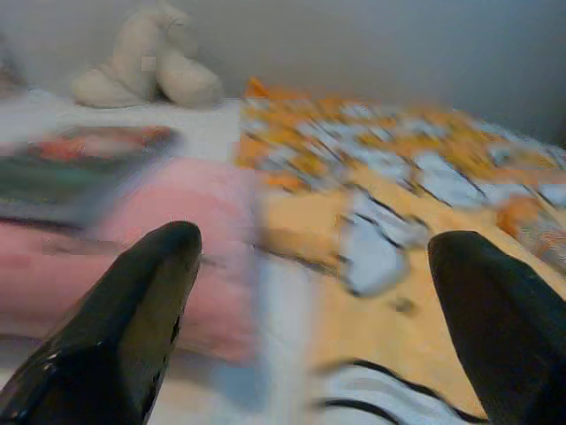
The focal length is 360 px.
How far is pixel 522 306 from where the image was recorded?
0.213ft

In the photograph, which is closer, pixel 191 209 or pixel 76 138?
pixel 191 209

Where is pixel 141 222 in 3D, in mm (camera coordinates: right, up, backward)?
(-109, -8, -270)

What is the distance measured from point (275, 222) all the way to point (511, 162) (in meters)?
0.662

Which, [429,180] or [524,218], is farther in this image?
[429,180]

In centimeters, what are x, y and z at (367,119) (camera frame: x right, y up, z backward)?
(25.1, 28.9, -112.5)

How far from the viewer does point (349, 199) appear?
44.8 cm

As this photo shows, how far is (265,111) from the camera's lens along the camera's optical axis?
1.127m

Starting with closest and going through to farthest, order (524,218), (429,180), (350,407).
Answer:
(350,407), (524,218), (429,180)

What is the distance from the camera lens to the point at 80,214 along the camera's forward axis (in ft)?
0.821

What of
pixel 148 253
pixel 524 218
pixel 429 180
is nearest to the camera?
pixel 148 253

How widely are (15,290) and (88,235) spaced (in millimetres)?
56

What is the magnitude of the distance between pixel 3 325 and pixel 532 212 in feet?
1.958

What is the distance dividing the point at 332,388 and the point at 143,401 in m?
0.230

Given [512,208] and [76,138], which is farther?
[512,208]

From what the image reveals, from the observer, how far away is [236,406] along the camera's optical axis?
0.269m

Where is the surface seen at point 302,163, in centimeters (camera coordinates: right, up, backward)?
(3.1, 9.4, -70.1)

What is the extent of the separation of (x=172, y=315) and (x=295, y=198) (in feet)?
1.298

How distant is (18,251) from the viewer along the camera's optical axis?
0.242 meters

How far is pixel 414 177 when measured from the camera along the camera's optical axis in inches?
27.10

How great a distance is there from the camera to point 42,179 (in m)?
0.284

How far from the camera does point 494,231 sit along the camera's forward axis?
1.614ft

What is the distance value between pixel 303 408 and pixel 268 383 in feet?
0.110
